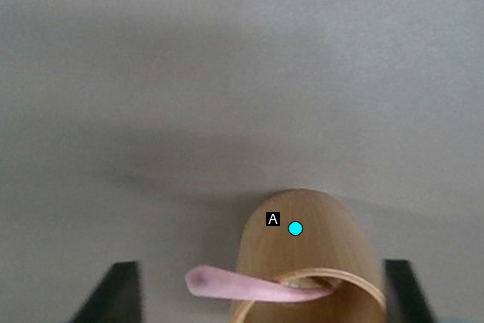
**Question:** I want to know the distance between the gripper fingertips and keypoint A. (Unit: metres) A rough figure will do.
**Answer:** 0.13 m

